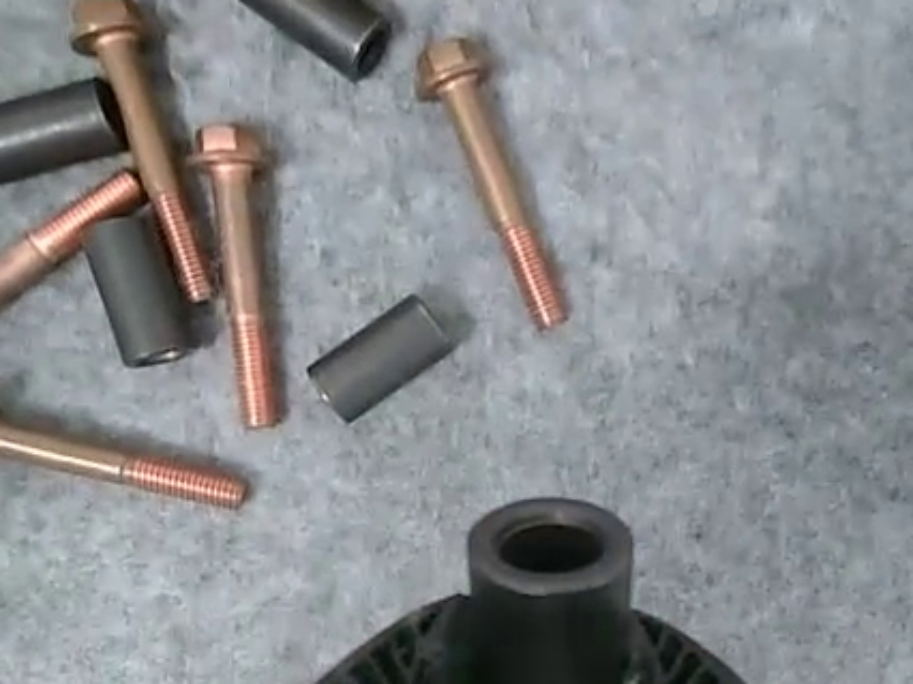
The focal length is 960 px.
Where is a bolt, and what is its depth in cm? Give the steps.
Pixel: (455, 67)
Opposite edges: (441, 42), (525, 305)
Span in the image = √((525 − 441)² + (305 − 42)²) = 276 px
Physical span ≈ 6.7 cm
Distance = focal length × physical span ÷ span in the image = 960 × 6.7 ÷ 276 = 23.3 cm
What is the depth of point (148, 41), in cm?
24.9
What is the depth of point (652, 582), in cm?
26.9
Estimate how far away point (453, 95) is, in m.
0.245
